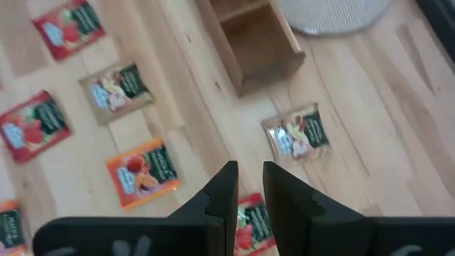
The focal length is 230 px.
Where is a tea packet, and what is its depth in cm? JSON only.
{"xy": [294, 129], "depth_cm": 29.3}
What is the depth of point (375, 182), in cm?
28.7
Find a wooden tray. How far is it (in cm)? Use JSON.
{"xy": [258, 48], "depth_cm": 30.1}
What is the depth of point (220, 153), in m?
0.289
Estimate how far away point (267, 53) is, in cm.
30.0
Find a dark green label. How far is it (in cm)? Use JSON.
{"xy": [11, 235], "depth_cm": 27.2}
